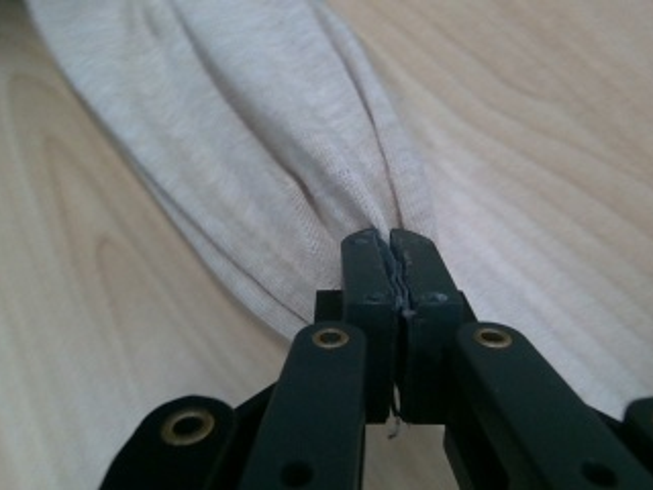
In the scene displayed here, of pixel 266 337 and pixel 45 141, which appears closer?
pixel 266 337

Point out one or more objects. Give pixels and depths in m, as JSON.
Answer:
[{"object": "sock", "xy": [254, 133], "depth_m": 0.123}]

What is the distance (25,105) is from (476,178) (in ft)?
0.531

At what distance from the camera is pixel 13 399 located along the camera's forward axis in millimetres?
123

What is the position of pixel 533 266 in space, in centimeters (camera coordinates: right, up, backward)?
(5.3, -0.5, -11.1)

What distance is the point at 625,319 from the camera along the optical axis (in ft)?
0.334

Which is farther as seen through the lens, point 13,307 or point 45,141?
point 45,141

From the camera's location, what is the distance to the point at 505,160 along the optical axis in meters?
0.123

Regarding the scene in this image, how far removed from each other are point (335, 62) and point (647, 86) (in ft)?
0.300

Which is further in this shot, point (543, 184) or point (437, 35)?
point (437, 35)

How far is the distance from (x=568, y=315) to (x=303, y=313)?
0.064 meters

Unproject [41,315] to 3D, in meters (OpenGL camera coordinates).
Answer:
(-0.082, -0.020, -0.131)

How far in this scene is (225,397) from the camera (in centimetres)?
11.3

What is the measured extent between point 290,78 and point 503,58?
0.068m

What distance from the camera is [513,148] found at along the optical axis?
12.4cm

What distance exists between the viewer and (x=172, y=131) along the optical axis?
0.435 feet

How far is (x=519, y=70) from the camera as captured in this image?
13.4 centimetres

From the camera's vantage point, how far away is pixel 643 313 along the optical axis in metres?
0.102
